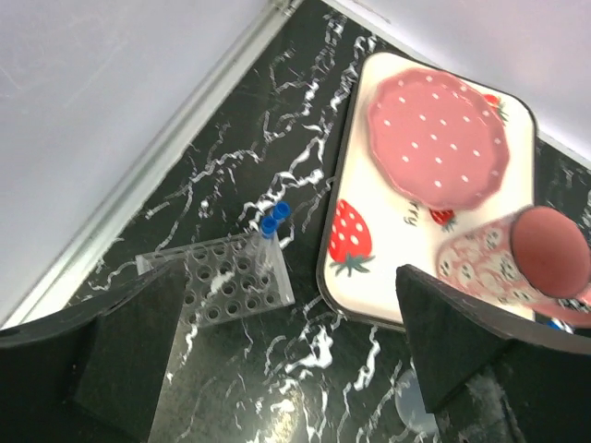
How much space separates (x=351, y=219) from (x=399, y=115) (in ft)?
0.506

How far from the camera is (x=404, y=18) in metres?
0.498

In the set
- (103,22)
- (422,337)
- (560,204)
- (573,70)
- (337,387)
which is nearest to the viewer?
(422,337)

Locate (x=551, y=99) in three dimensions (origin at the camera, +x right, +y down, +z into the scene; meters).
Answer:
(0.351, -0.173, 0.490)

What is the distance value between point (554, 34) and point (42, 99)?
1.740 feet

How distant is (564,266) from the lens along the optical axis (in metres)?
0.317

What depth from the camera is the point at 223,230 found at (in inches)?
15.02

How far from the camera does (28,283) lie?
1.056ft

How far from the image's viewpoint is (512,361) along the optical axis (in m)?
0.072

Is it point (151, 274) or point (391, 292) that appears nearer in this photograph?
point (151, 274)

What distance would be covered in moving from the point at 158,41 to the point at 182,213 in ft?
0.530

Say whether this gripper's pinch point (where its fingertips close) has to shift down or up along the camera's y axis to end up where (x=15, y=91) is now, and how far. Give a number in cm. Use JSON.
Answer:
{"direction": "up", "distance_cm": 9.8}

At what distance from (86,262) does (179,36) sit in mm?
230

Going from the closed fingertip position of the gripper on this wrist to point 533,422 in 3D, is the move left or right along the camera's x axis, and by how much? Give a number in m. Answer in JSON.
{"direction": "right", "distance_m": 0.047}

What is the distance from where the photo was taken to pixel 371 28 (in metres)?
0.507

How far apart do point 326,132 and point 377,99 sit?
7.7 cm

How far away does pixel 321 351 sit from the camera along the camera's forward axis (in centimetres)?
36.8

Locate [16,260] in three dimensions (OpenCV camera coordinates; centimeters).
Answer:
(-23.0, 2.9, 29.1)

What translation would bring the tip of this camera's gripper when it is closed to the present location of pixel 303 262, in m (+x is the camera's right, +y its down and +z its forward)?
(0.009, 0.021, 0.240)

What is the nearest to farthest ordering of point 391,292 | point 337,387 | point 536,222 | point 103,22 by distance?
point 103,22 → point 536,222 → point 337,387 → point 391,292

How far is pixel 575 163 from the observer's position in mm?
515

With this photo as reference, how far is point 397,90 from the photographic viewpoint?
46.3 cm

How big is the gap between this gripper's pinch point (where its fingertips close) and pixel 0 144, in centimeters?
20.7

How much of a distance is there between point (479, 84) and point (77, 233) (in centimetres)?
53.8

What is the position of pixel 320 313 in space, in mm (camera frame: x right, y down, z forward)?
(25, 93, 378)

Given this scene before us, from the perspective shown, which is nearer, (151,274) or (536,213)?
(151,274)

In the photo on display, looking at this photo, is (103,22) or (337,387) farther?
(337,387)
